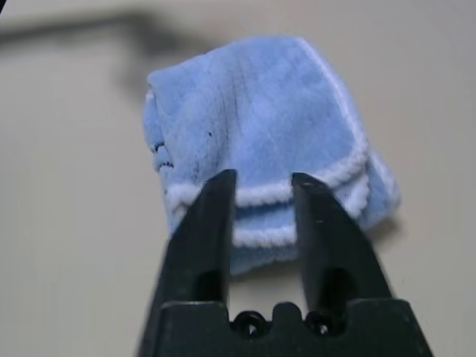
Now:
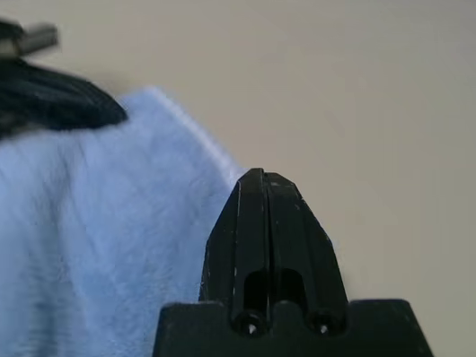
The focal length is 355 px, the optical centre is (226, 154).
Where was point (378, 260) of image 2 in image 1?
[435, 207]
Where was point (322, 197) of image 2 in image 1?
[408, 155]
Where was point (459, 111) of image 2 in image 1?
out of view
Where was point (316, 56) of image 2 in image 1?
[455, 47]
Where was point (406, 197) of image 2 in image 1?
out of view
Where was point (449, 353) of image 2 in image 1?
[461, 275]
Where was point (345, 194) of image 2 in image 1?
[429, 158]
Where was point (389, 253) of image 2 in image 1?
[447, 206]
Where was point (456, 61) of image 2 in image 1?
out of view
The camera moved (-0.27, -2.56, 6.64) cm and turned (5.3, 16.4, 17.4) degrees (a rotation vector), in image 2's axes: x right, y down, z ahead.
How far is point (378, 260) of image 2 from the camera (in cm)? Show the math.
Same point in image 1: (435, 207)
Lens distortion: small
With the camera's turn undone = (435, 207) rotated by (-5.3, -16.4, -17.4) degrees = (328, 188)
Parallax in y = 188 - 260 = -72 px
Pixels from centre = 188 - 154 = 34 px
Depth = (focal length * move down - pixels from centre * move ahead) / parallax = (355 * (-2.56) - 34 * 6.64) / (-72) = (-908.8 - 225.76) / (-72) = -1134.56 / (-72) = 15.8 cm
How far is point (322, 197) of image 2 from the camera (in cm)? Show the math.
Same point in image 1: (408, 155)
Lens distortion: small
With the camera's turn undone = (408, 155) rotated by (-5.3, -16.4, -17.4) degrees = (292, 151)
Parallax in y = 151 - 197 = -46 px
Pixels from centre = 151 - 154 = -3 px
Depth = (focal length * move down - pixels from centre * move ahead) / parallax = (355 * (-2.56) - (-3) * 6.64) / (-46) = (-908.8 - (-19.92)) / (-46) = -888.88 / (-46) = 19.3 cm
